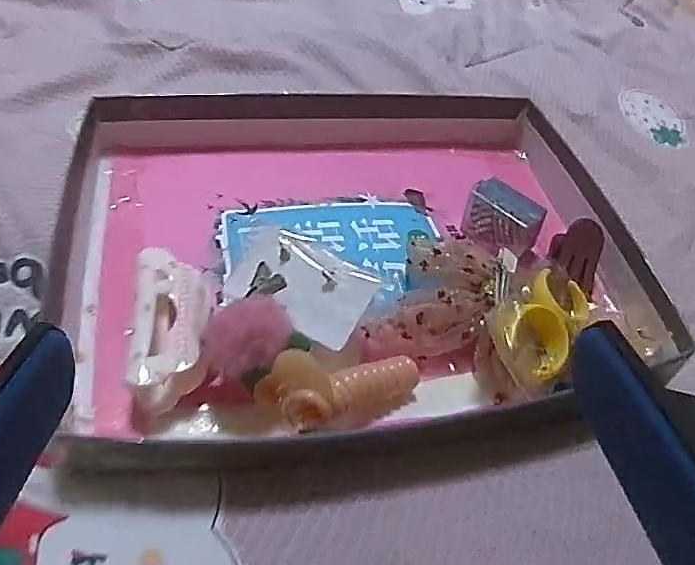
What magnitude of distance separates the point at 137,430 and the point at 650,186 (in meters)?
0.369

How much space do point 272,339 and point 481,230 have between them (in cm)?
16.5

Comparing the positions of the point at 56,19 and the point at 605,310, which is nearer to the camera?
the point at 605,310

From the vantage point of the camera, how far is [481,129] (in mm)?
421

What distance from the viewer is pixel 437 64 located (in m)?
0.479

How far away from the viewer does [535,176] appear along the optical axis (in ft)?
1.352

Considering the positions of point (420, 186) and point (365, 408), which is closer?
point (365, 408)

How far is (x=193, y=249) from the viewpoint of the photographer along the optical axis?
0.325 meters

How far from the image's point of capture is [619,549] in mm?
239

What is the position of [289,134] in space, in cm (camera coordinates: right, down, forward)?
(-3.8, -9.6, 39.1)

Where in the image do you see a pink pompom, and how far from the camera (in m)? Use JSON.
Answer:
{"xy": [249, 337], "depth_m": 0.240}

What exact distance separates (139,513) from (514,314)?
185 millimetres

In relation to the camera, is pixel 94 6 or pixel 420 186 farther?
pixel 94 6

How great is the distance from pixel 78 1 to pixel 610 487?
53.7 centimetres

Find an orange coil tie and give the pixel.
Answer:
(369, 385)

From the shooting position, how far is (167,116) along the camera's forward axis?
36.3cm

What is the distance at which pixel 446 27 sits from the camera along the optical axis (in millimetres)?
522

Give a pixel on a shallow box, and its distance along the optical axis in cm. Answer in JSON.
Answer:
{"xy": [99, 166], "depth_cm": 35.5}

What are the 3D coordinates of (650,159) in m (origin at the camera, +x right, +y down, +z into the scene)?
(0.232, -0.085, 0.423)

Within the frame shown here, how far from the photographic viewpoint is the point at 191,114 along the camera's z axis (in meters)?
0.366
